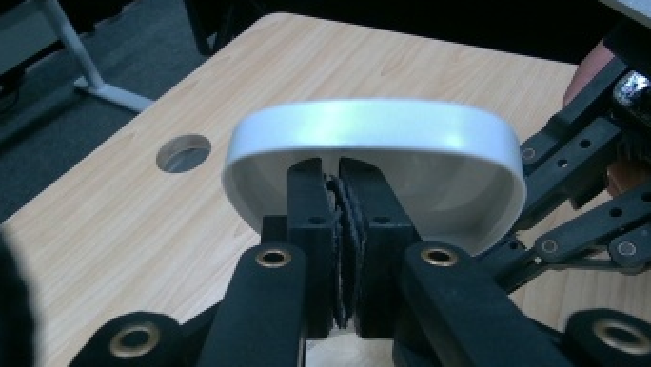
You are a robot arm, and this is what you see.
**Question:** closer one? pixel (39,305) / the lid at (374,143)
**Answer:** The lid at (374,143).

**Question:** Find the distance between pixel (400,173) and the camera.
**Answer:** Around 125 millimeters.

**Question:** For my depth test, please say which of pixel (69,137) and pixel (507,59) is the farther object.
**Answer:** Pixel (69,137).

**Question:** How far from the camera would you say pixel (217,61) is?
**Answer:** Around 451 millimeters.

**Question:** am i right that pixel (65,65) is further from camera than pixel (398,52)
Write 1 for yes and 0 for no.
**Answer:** 1

